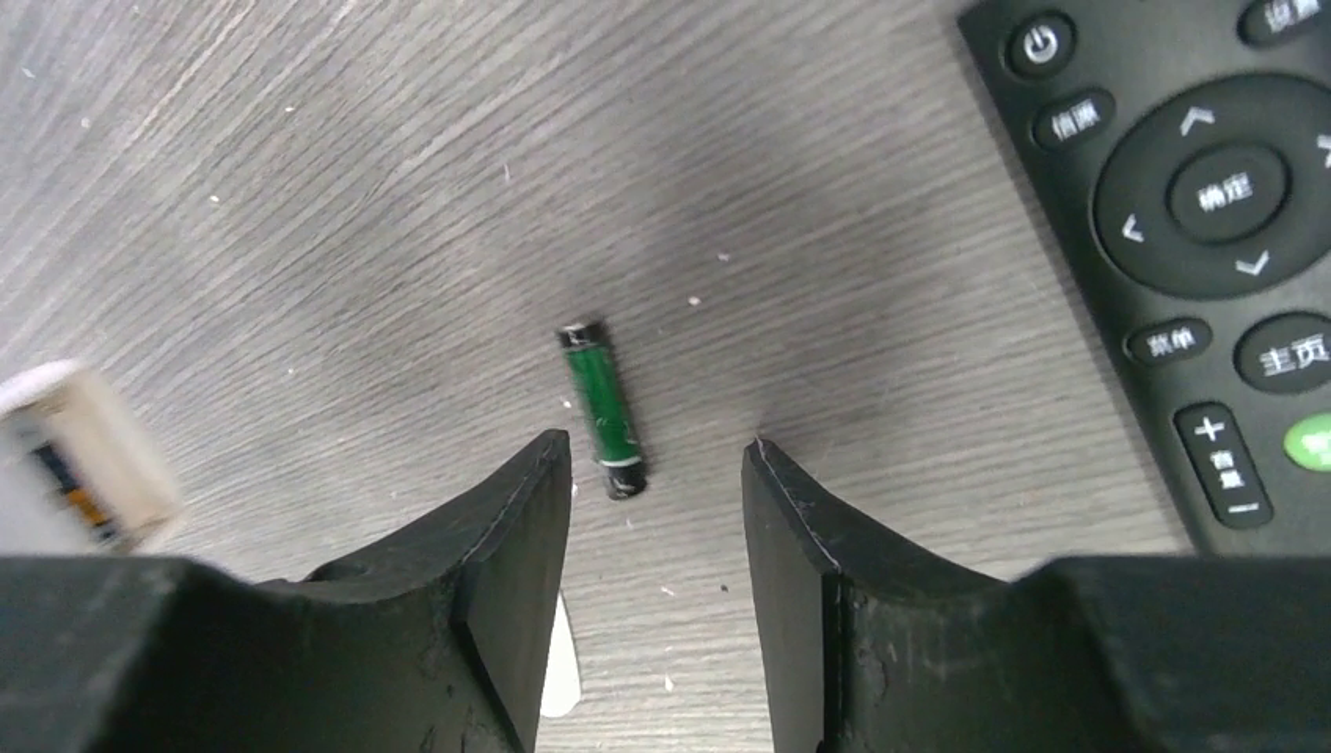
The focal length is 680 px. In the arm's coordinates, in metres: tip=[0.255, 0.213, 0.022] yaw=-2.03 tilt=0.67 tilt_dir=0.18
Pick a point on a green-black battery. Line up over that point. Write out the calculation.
Green-black battery: at (584, 338)
Going straight down, the gripper lands at: (675, 436)
Error right in the picture ≈ -0.022 m
Error up in the picture ≈ 0.022 m
Picture right, in the arm's axes = (cos(yaw), sin(yaw)) = (cos(-2.03), sin(-2.03)) = (-0.443, -0.896)
Picture up, in the arm's axes = (-sin(yaw), cos(yaw)) = (0.896, -0.443)
Move = error right × picture right + error up × picture up = -0.022 × (-0.443, -0.896) + 0.022 × (0.896, -0.443) = (0.029, 0.010) m
New position = tip + move = (0.255, 0.213) + (0.029, 0.010) = (0.284, 0.223) m
Length of the move = √(0.029² + 0.010²) = 0.031 m
Lined up before the move (within 0.02 m)? 0.031 ≥ 0.02, so no
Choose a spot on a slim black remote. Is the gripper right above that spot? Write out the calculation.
Slim black remote: at (1162, 94)
Going straight down, the gripper lands at: (675, 436)
Error right in the picture ≈ 0.078 m
Error up in the picture ≈ 0.072 m
Picture right, in the arm's axes = (cos(yaw), sin(yaw)) = (cos(-2.03), sin(-2.03)) = (-0.443, -0.896)
Picture up, in the arm's axes = (-sin(yaw), cos(yaw)) = (0.896, -0.443)
Move = error right × picture right + error up × picture up = 0.078 × (-0.443, -0.896) + 0.072 × (0.896, -0.443) = (0.030, -0.102) m
New position = tip + move = (0.255, 0.213) + (0.030, -0.102) = (0.285, 0.111) m
Length of the move = √(0.030² + (-0.102)²) = 0.106 m
Lined up (within 0.02 m)? 0.106 ≥ 0.02, so no
